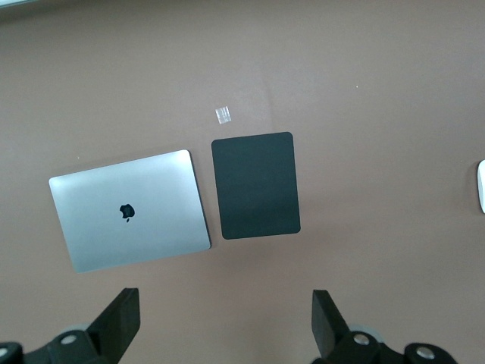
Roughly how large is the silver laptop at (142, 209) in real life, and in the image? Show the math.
Actual size ≈ 30.8 cm
Endpoints: (61, 227), (199, 198)
Size in the image = √((199 - 61)² + (227 - 198)²) = 141 px
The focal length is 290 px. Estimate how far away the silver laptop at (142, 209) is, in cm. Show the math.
Depth = focal length · actual size / size in the image = 290 · 30.8 / 141 = 63.3 cm
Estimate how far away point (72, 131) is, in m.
0.602
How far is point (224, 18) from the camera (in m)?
0.560
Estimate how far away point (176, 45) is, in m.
0.570
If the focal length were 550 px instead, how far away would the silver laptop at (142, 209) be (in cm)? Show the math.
Depth = focal length · actual size / size in the image = 550 · 30.8 / 141 = 120.1 cm
